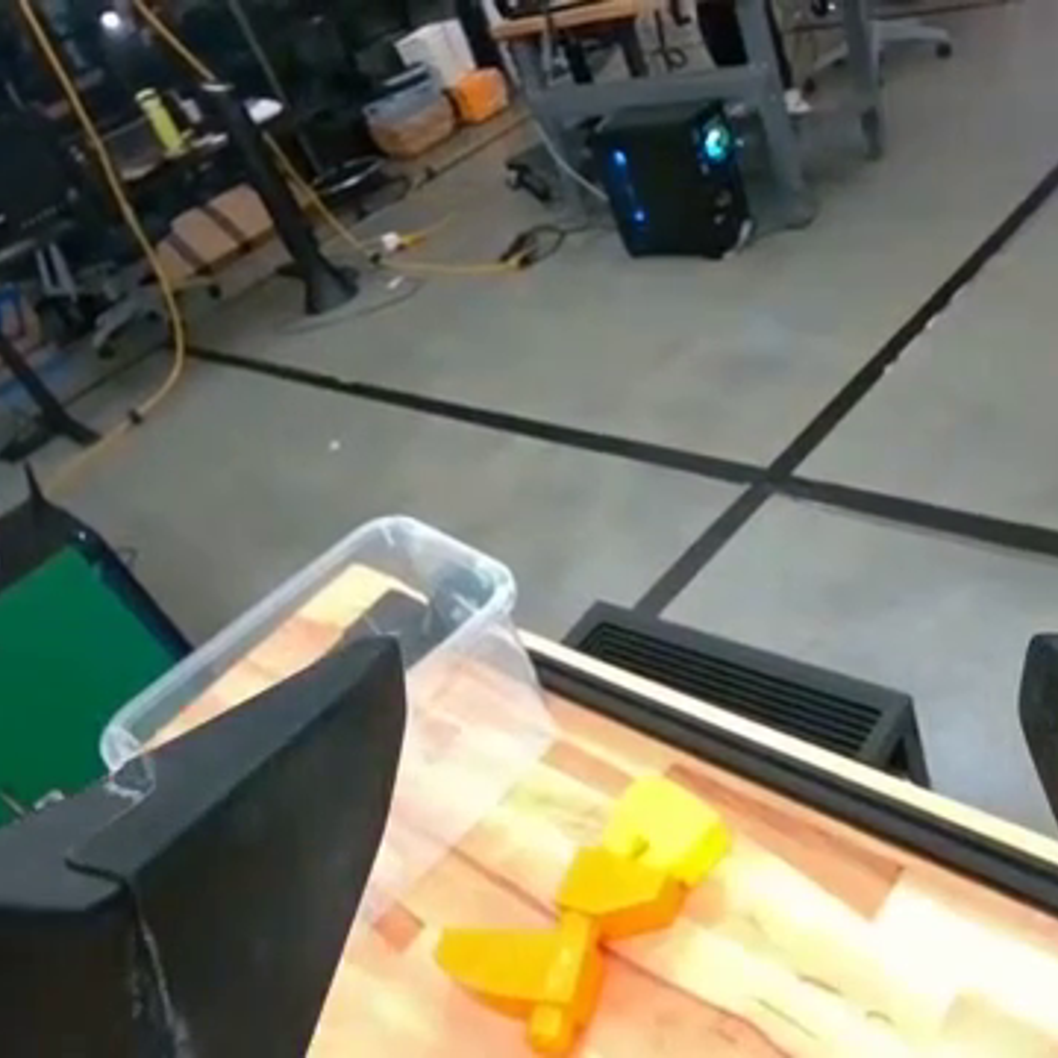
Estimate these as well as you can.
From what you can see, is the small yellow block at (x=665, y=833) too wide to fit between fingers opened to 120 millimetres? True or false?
False

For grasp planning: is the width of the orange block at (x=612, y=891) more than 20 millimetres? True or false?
True

